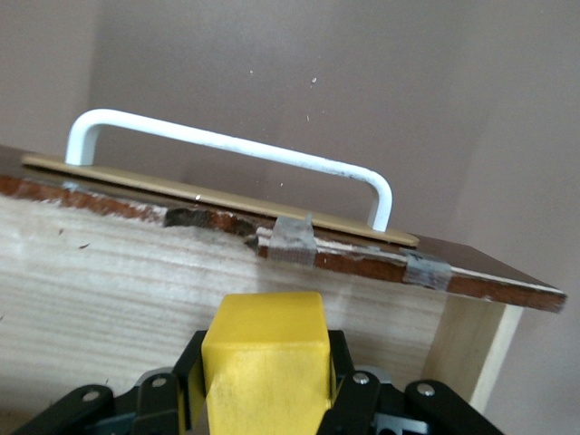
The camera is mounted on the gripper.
I need to know which is nearer the camera, the white loop handle @ x=235, y=149 or point x=252, y=410.
point x=252, y=410
Please tell me the depth of the yellow block @ x=265, y=362 as seen from the camera. Report lengths in centimeters. Just the number.
13
How far away from the viewer does point x=246, y=17 sit (centimeters)? Just the number.
29
Distance, the white loop handle @ x=235, y=149 to point x=249, y=87 (centimeters)? Just the number.
16
For this image, determine the depth of point x=525, y=96. Report lengths in centimeters. Just the number.
32
How far is the yellow block @ x=265, y=362 from point x=525, y=96 (centimeters)? Just the number.
33
Tell me: point x=249, y=87 or point x=304, y=344, which is nearer the camera?
point x=304, y=344
